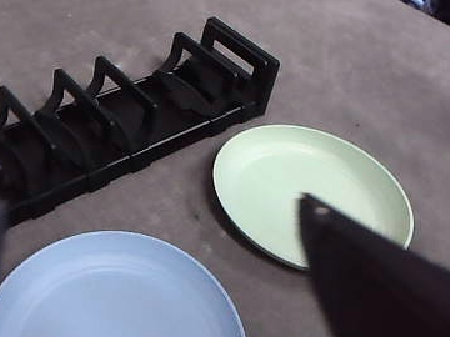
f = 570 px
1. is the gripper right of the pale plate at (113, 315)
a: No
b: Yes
b
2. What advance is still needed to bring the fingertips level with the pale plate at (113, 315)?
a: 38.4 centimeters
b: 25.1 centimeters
b
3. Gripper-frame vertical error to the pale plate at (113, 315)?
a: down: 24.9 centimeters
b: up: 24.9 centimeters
a
